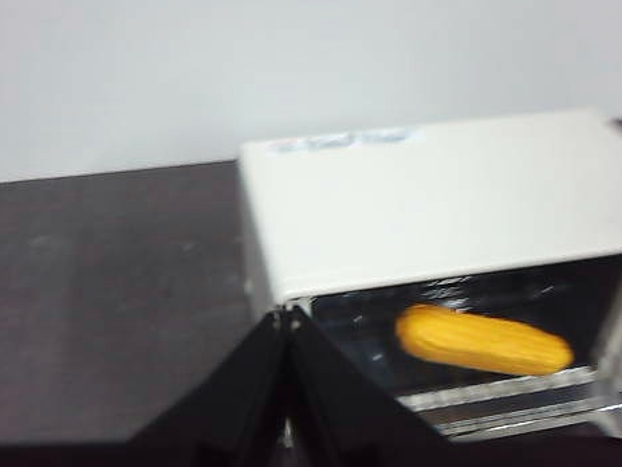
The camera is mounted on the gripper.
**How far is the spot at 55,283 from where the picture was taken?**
Close to 27.1 in.

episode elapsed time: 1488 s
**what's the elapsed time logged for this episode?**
The logged elapsed time is 1488 s.

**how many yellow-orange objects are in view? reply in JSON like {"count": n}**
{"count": 1}

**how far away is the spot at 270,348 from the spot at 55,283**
Estimated: 25.4 in.

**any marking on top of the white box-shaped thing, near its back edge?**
Yes, there's a blurry strip with reddish and bluish-grey markings on it.

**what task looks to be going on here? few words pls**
putting in or taking out a yellow item

